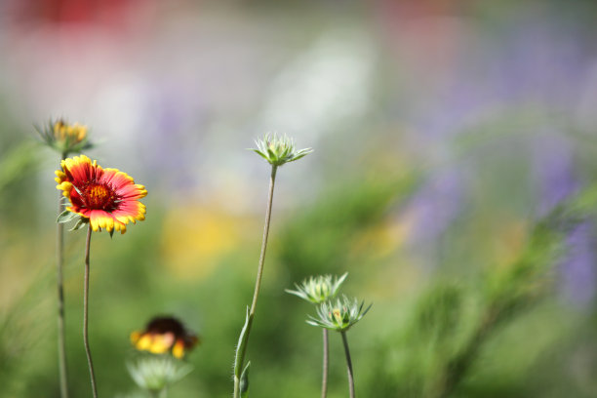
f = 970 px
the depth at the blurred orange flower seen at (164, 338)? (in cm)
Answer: About 66cm.
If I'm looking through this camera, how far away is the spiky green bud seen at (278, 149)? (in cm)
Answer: About 57cm.
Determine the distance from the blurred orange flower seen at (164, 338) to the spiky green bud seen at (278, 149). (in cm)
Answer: About 17cm.
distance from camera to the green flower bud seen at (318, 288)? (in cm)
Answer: About 59cm.
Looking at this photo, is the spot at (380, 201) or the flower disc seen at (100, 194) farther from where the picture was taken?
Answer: The spot at (380, 201).
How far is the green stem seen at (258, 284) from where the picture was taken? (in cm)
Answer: About 56cm.
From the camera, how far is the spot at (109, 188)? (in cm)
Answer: About 60cm.
